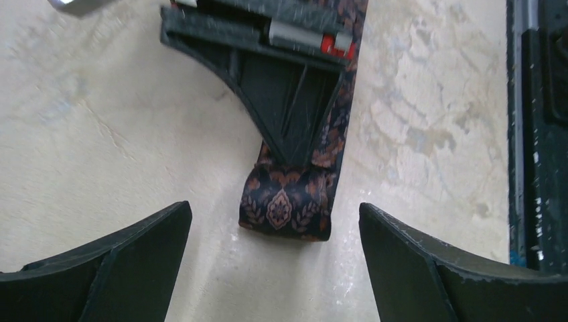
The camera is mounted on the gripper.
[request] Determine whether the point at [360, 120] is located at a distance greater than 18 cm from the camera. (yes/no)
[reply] Yes.
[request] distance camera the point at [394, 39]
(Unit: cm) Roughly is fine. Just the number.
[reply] 29
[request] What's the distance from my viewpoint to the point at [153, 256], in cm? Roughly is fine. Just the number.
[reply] 11
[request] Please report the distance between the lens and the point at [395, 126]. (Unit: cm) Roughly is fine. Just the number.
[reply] 25
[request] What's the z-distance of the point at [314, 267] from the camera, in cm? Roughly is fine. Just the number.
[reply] 19
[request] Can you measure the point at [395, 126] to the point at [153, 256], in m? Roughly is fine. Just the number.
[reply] 0.21
